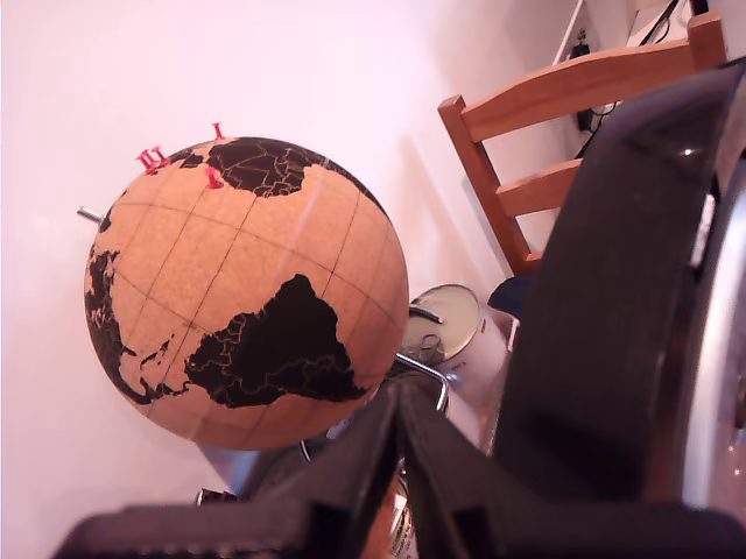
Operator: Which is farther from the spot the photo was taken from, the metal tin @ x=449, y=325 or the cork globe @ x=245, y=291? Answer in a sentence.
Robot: Of the metal tin @ x=449, y=325 and the cork globe @ x=245, y=291, the camera is farther from the metal tin.
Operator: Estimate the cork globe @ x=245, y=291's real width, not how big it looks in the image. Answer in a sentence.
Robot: Measured across, the cork globe @ x=245, y=291 comes to 21.7 cm.
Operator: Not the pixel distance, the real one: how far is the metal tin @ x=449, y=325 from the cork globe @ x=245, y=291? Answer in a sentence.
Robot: The direct distance between the metal tin @ x=449, y=325 and the cork globe @ x=245, y=291 works out to 26.0 cm.
